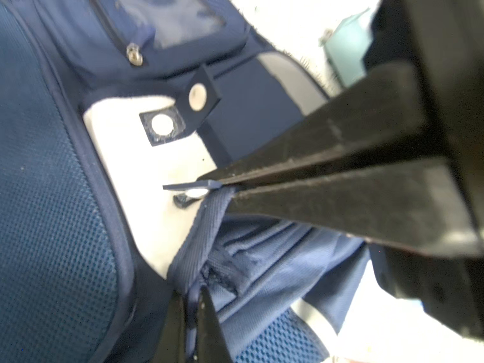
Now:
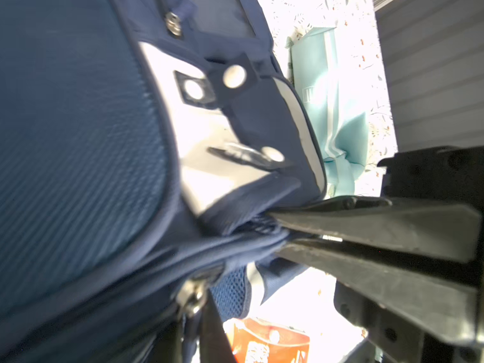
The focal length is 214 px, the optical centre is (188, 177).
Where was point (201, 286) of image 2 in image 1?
moved
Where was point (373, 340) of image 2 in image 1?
moved
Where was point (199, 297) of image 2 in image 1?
moved
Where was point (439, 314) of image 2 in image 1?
moved
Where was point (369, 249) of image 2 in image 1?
moved
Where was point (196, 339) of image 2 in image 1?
moved
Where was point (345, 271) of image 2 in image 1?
moved
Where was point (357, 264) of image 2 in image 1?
moved
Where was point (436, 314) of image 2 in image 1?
moved
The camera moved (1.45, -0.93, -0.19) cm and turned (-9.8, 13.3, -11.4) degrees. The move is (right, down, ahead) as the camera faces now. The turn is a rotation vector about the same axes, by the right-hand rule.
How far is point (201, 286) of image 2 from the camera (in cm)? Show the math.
Same point in image 1: it moved, so can't triangulate
Depth ≈ 7.8 cm
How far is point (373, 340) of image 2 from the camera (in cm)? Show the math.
Same point in image 1: it moved, so can't triangulate
Depth ≈ 11.5 cm
